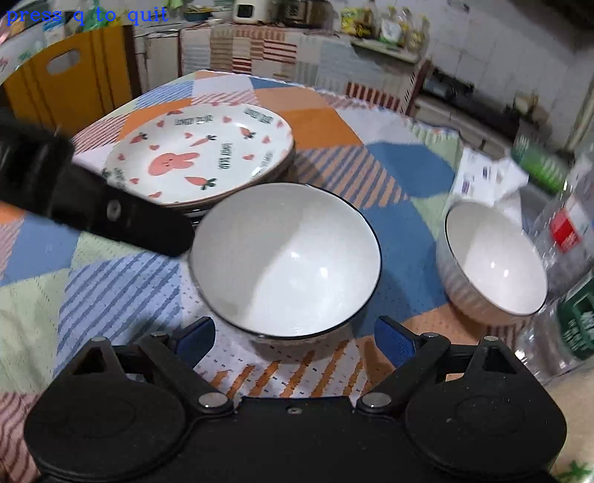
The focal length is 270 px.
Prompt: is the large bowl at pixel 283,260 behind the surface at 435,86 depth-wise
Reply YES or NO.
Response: NO

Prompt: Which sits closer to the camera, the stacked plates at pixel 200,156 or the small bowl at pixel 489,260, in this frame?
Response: the small bowl

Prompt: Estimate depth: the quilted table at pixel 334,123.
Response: 39.5 cm

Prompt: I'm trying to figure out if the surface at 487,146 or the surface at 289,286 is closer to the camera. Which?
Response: the surface at 289,286

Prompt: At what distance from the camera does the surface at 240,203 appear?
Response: 19.3 cm

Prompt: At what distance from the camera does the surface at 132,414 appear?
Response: 4.6 cm

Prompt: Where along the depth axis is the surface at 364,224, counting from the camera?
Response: 17.9 cm

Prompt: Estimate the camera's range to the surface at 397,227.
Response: 26.7 cm

